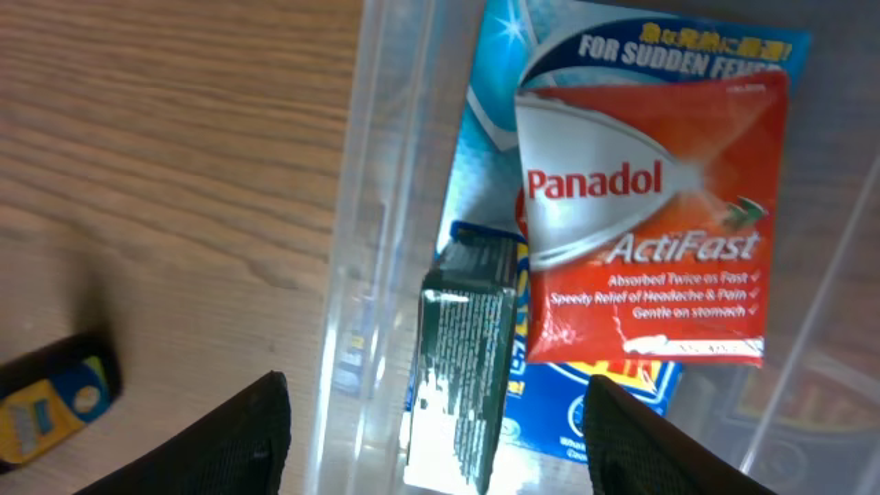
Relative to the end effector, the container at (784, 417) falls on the right.
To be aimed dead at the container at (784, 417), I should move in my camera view down.
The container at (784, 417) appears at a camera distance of 20 cm.
